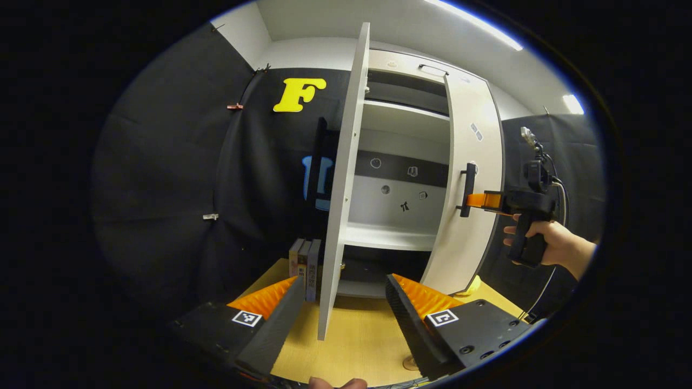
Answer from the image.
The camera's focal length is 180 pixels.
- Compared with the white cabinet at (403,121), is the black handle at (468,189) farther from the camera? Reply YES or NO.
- NO
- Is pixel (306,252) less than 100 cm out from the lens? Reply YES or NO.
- YES
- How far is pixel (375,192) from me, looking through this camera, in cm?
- Approximately 69.5 cm.
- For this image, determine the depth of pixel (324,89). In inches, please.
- About 33.5 in from the camera.
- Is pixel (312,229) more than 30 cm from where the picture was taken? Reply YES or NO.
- YES
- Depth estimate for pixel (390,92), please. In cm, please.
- I'd say 56.1 cm.
